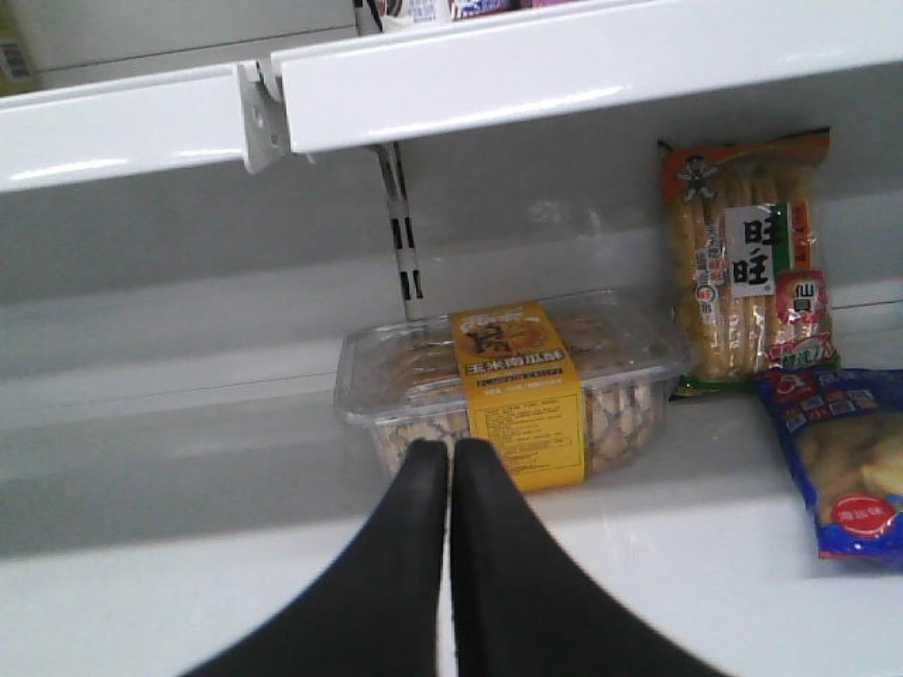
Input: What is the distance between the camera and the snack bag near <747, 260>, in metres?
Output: About 0.540 m.
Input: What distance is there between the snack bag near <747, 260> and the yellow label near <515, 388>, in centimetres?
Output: About 23.5 cm.
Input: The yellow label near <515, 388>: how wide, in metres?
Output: About 0.071 m.
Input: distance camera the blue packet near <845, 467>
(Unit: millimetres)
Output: About 405 mm.
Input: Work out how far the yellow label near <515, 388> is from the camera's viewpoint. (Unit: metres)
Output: About 0.431 m.
